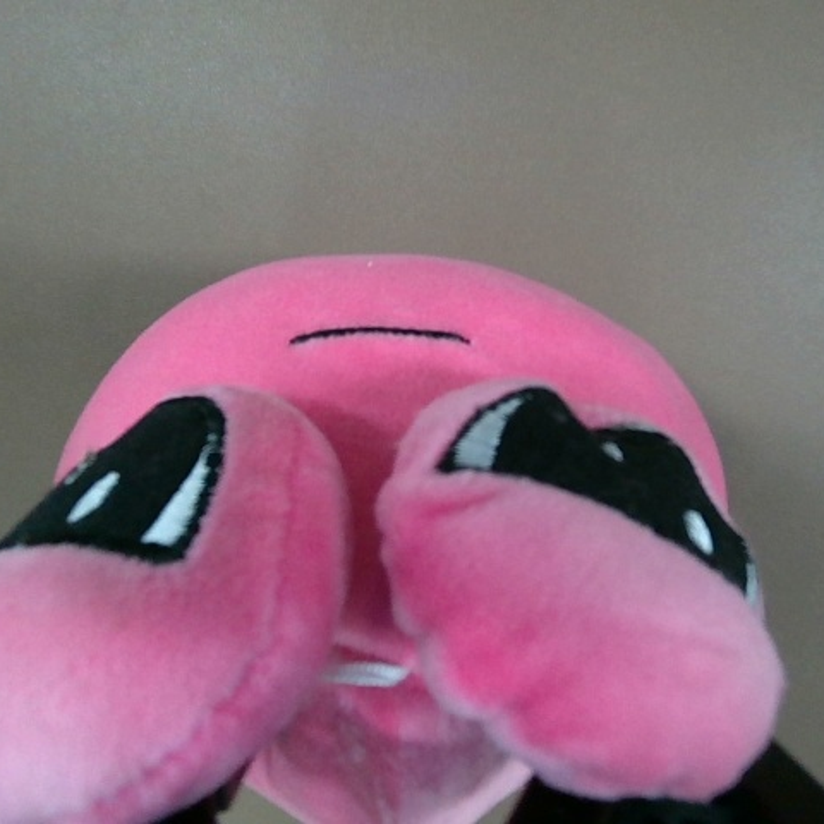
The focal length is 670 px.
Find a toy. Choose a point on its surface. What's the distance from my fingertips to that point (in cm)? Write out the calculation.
Where the fingertips would meet: pixel (408, 656), depth ≈ 16.4 cm
Toy: pixel (400, 599), depth ≈ 8.1 cm
Ahead = object depth - fingertip depth = 8.1 - 16.4 = -8.3 cm
Right of the fingertips ≈ 0.5 cm
Down from the fingertips ≈ -3.7 cm
Distance = sqrt(ahead^2 + right^2 + down^2) = sqrt((-8.3)^2 + 0.5^2 + (-3.7)^2) = 9.1 cm
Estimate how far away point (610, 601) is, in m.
0.072
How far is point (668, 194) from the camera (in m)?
0.232
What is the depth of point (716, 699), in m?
0.072
